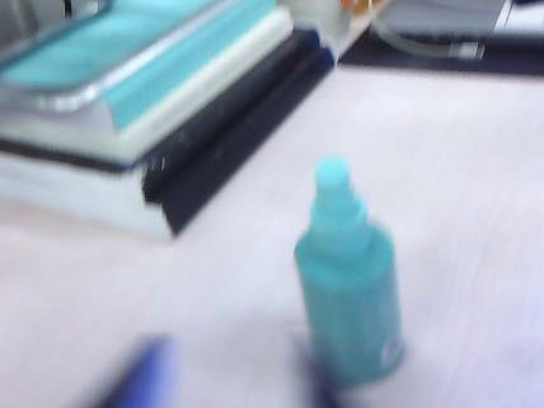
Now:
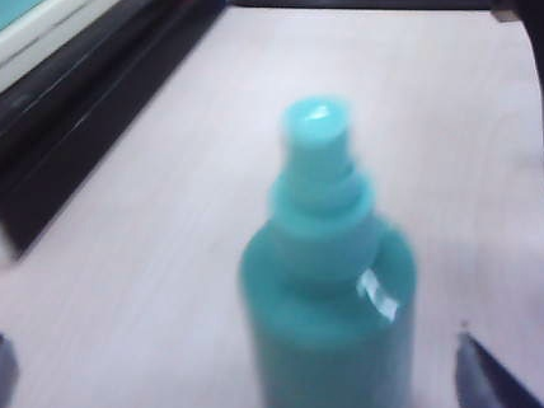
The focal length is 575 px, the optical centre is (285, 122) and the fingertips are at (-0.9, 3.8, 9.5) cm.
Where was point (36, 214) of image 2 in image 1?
[186, 210]
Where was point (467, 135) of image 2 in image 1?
[499, 179]
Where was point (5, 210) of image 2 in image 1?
[167, 206]
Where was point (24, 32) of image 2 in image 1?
[188, 92]
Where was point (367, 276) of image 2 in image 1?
[363, 256]
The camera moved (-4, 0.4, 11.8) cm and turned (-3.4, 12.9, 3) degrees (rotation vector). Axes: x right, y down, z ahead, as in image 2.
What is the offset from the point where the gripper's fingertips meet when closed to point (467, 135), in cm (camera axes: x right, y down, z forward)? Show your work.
Match in image 1: (499, 179)
Lens distortion: small
Without the rotation = (499, 179) rotated by (3.4, -12.9, -3) degrees = (362, 135)
Shift in x = 362 − 467 = -105 px
Pixels from centre = 362 − 285 = 77 px
Depth = (focal length × move right − pixels from centre × move ahead) ÷ shift = (575 × (-4) − 77 × 11.8) ÷ (-105) = (-2300 − 908.6) ÷ (-105) = -3208.6 ÷ (-105) = 30.6 cm
Right of the camera = (x − centre x) × depth ÷ focal length = (467 − 285) × 30.6 ÷ 575 = 9.7 cm
Down from the camera = (y − centre y) × depth ÷ focal length = (135 − 122) × 30.6 ÷ 575 = 0.7 cm
From the fingertips = (right, down, depth) − fingertips = (9.7, 0.7, 30.6) − (-0.9, 3.8, 9.5) = (10.6, -3.1, 21.1) cm
Between the fingers? no
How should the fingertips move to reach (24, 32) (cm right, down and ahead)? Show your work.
Match in image 1: (188, 92)
Lens distortion: small
Without the rotation = (188, 92) rotated by (3.4, -12.9, -3) degrees = (44, 63)
Shift in y = 63 − 32 = 31 px
Pixels from centre = 63 − 122 = -59 px
Depth = (focal length × move down − pixels from centre × move ahead) ÷ shift = (575 × 0.4 − (-59) × 11.8) ÷ 31 = (230 − (-696.2)) ÷ 31 = 926.2 ÷ 31 = 29.9 cm
Right of the camera ≈ -13.4 cm
Down from the camera ≈ -4.6 cm
From the fingertips = (right, down, depth) − fingertips = (-13.4, -4.6, 29.9) − (-0.9, 3.8, 9.5) = (-12.5, -8.4, 20.4) cm
Between the fingers? no
